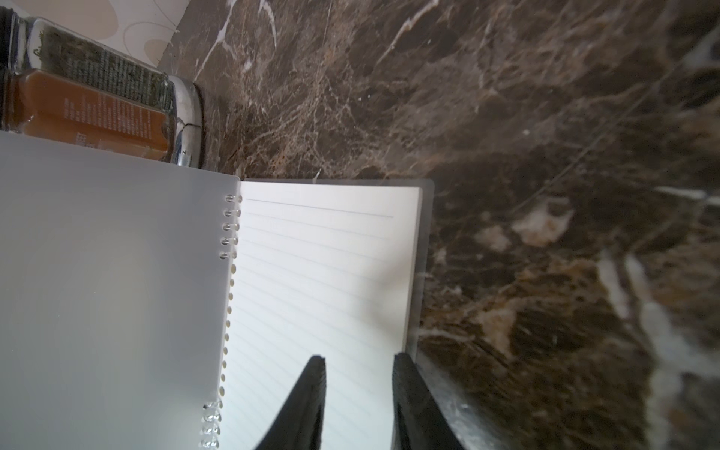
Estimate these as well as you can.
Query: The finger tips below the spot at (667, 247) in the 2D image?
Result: yes
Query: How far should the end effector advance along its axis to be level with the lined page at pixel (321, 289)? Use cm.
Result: ~4.3 cm
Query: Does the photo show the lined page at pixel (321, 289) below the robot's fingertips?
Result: no
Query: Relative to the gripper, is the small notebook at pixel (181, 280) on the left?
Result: yes
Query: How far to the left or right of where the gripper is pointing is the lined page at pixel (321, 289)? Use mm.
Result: left: 21 mm
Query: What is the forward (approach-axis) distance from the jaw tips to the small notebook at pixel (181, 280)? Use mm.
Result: ~63 mm
